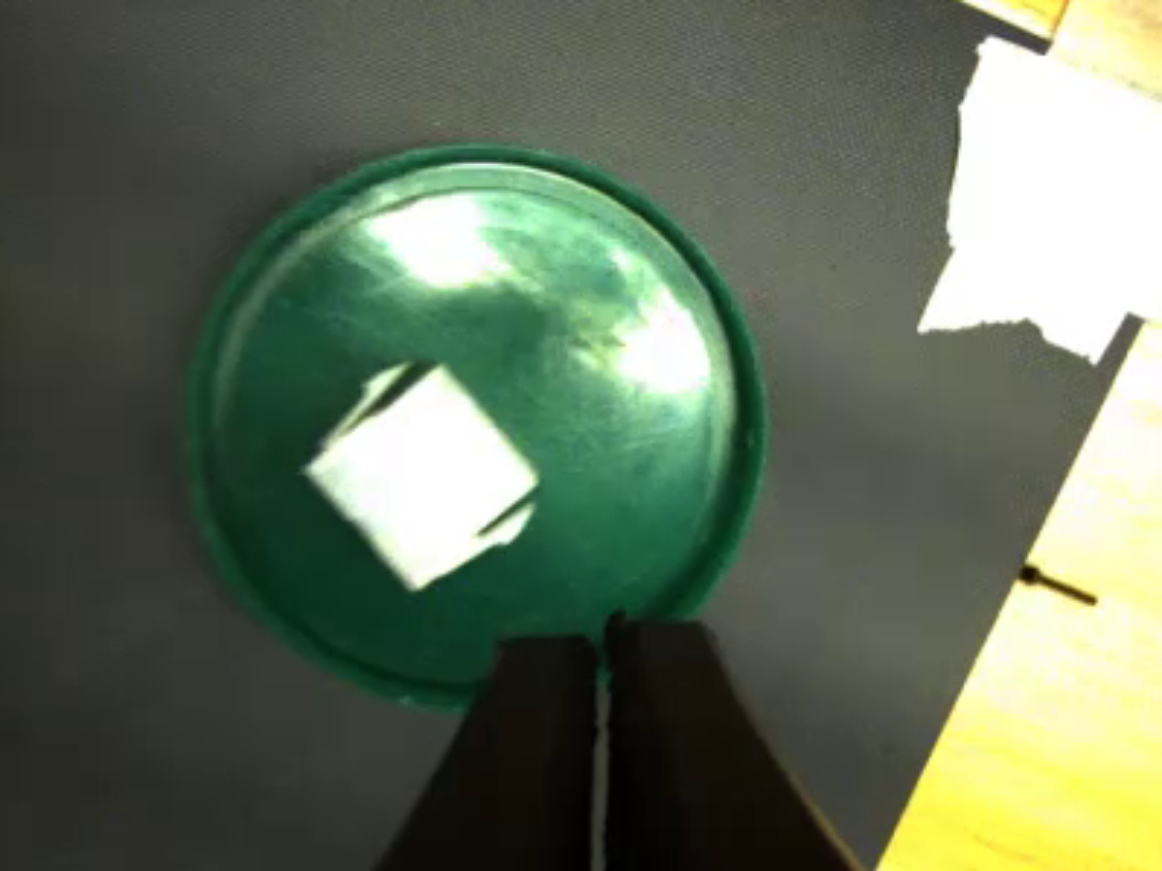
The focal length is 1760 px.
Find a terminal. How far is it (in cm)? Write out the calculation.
Location: (417, 476)
Edge pixels: (358, 403), (488, 549)
Size in pixels = √((488 − 358)² + (549 − 403)²) = 195 px
Physical size ≈ 2.3 cm
Depth = focal length × physical size / size in pixels = 1760 × 2.3 / 195 = 20.8 cm
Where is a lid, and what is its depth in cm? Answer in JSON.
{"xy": [636, 522], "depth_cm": 21.1}
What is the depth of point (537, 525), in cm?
21.0
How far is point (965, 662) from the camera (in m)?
0.224
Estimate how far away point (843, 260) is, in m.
0.205
